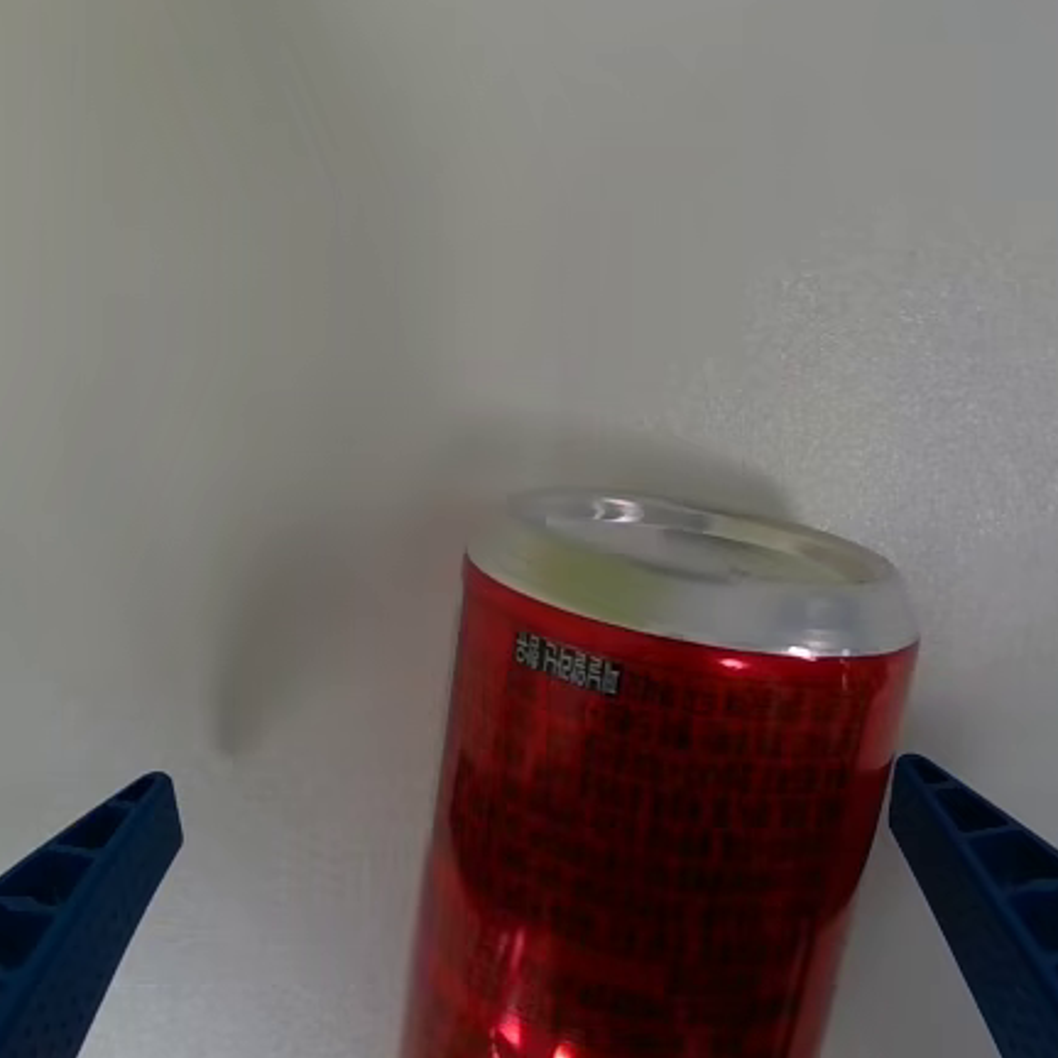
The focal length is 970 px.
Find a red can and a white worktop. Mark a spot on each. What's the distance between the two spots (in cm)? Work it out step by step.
Red can: at (647, 909), depth ≈ 9.5 cm
White worktop: at (696, 96), depth ≈ 12.8 cm
Difference across the image ≈ 9.6 cm
Depth difference = 12.8 - 9.5 = 3.3 cm
Distance = sqrt(difference across the image^2 + depth difference^2) = sqrt(9.6^2 + 3.3^2) = 10.2 cm
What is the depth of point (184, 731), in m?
0.147
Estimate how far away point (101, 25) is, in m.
0.132
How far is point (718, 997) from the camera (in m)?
0.097
